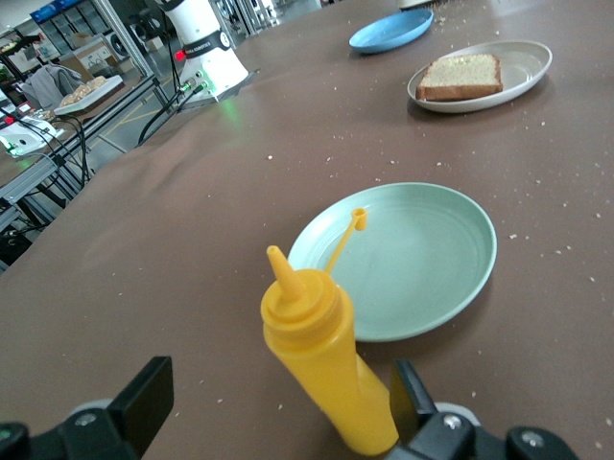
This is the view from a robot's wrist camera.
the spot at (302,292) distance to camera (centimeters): 16.8
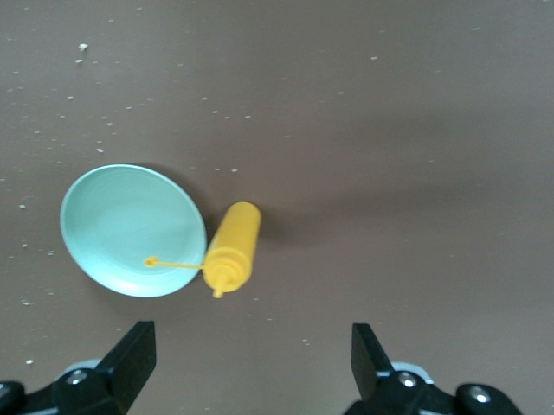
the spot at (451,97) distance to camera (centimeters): 39.6
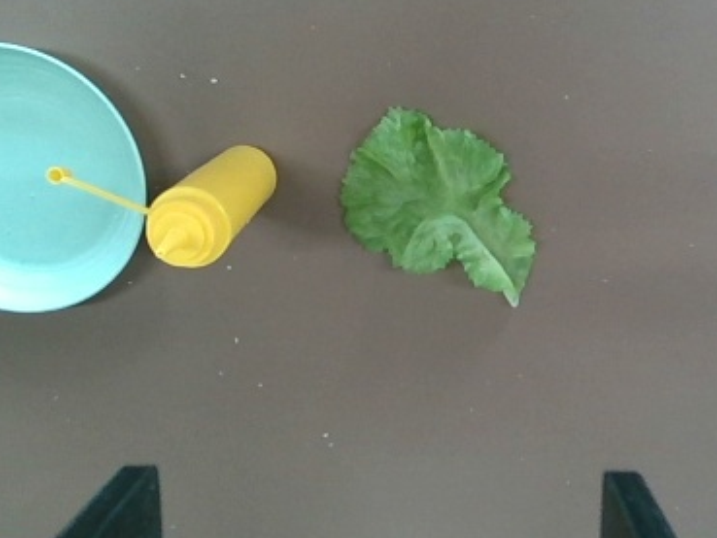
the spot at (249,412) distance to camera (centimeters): 63.5
